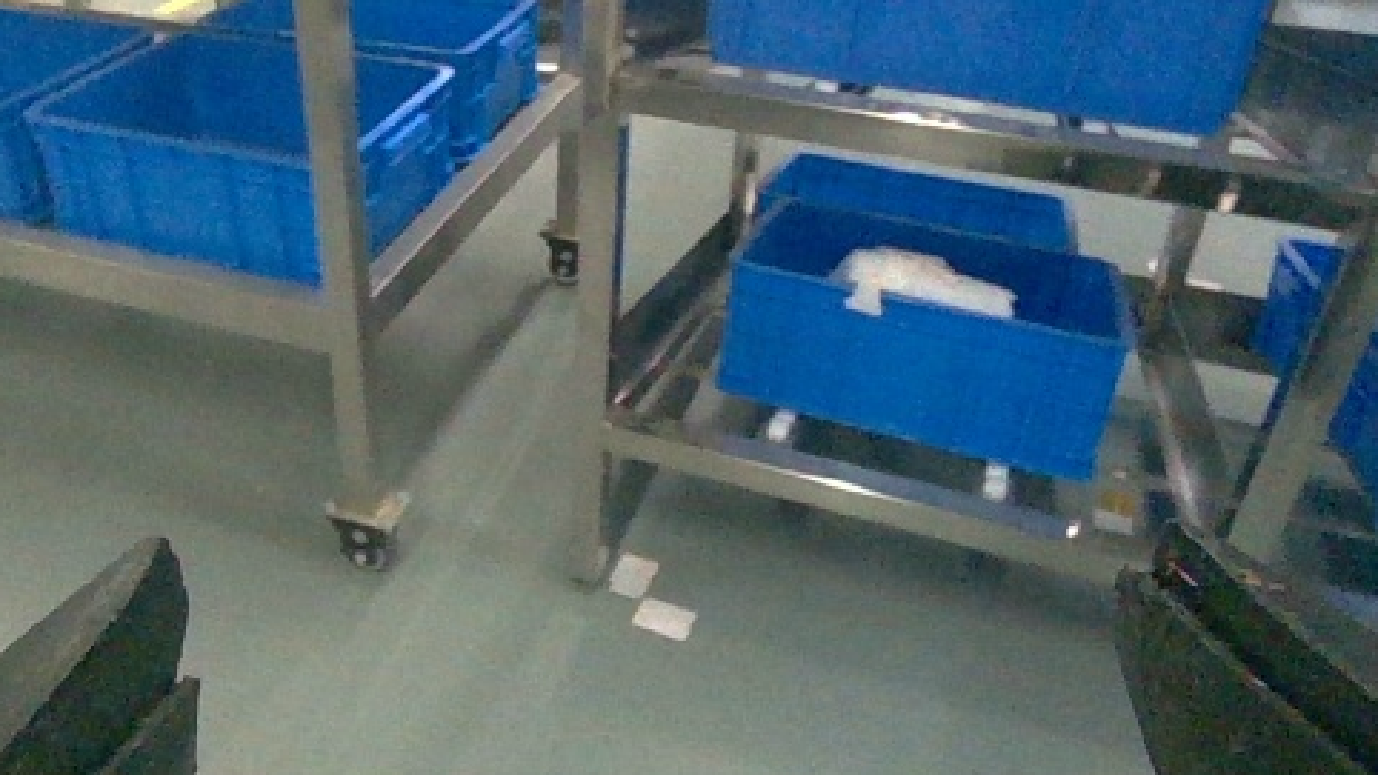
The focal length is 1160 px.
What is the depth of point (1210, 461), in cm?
137.4
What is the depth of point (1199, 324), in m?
1.72
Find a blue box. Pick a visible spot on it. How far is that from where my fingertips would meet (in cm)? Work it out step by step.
Where the fingertips would meet: pixel (666, 553), depth: about 10.0 cm
Blue box: pixel (987, 390), depth: about 123.2 cm
Ahead = object depth - fingertip depth = 123.2 - 10.0 = 113.2 cm
Right of the fingertips: about 44.2 cm
Down from the fingertips: about 8.2 cm
Total distance = sqrt(ahead^2 + right^2 + down^2) = sqrt(113.2^2 + 44.2^2 + 8.2^2) = 121.8 cm
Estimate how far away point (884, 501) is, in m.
1.21
